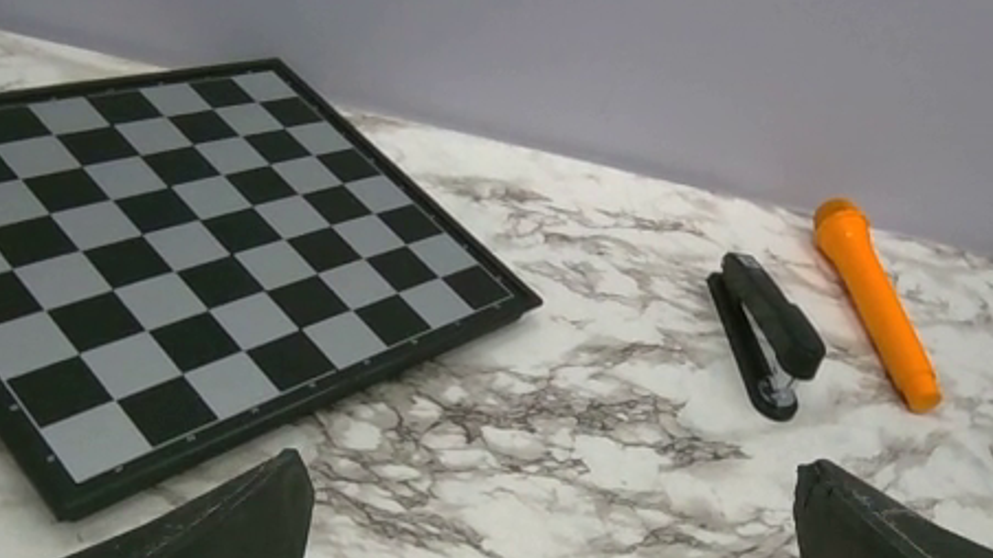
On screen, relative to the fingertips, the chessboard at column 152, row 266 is higher.
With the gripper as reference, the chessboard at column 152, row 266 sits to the left.
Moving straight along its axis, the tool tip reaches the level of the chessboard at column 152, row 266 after 28.0 cm.
